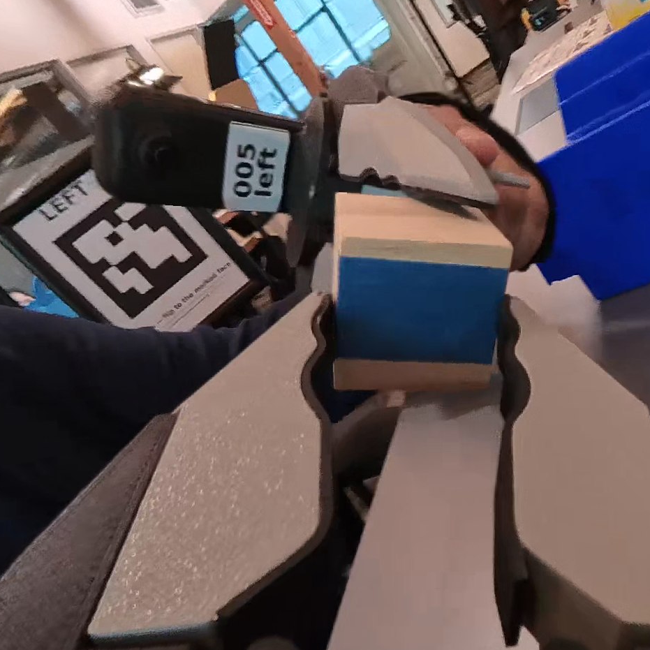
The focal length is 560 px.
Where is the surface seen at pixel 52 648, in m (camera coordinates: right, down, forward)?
(-0.028, 0.035, 0.064)

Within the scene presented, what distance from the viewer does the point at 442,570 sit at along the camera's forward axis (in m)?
0.248

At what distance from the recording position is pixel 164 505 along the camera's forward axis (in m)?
0.080

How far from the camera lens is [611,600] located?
58mm

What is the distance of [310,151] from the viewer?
24.8cm

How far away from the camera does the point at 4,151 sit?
4.773 meters

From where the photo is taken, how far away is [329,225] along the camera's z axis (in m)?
0.243

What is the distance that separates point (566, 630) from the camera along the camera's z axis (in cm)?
6.2

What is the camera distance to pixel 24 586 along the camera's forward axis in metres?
0.072

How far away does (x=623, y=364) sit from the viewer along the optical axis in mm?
273
